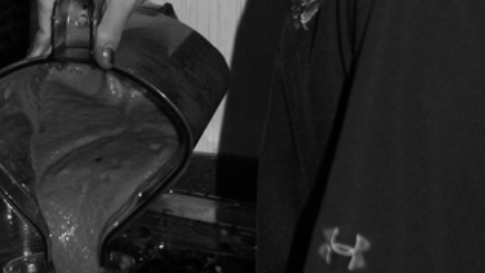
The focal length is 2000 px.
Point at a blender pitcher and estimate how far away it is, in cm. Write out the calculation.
Location: (94, 125)
Edges: (11, 205), (196, 33)
Apparent span = √((196 - 11)² + (205 - 33)²) = 253 px
Physical span ≈ 19.6 cm
Distance from the camera = focal length · physical span / apparent span = 2000 · 19.6 / 253 = 154.9 cm
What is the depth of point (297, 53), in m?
1.312
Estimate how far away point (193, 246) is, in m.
1.782
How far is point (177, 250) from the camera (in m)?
1.793
